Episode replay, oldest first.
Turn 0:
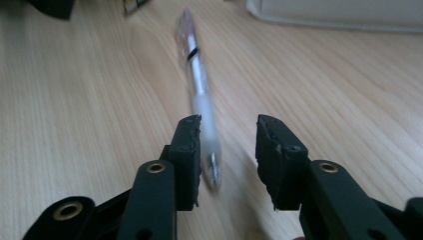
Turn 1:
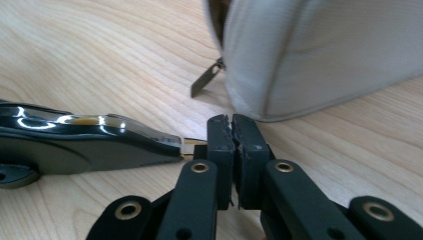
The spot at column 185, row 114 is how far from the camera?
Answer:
128 millimetres or so.
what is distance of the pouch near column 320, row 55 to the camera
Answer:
70 millimetres or so.
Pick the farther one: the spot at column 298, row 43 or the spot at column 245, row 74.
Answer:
Farther: the spot at column 245, row 74
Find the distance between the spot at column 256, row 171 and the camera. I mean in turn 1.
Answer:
The depth is 72 millimetres.
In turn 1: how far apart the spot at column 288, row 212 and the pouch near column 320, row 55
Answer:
49 millimetres or so.
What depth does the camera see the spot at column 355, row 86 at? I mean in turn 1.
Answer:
I'd say 102 millimetres.
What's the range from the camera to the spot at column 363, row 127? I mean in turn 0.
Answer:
The depth is 130 millimetres.
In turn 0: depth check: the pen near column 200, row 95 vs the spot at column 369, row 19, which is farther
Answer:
The spot at column 369, row 19 sits farther back.
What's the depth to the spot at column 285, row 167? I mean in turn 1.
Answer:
Estimated at 69 millimetres.
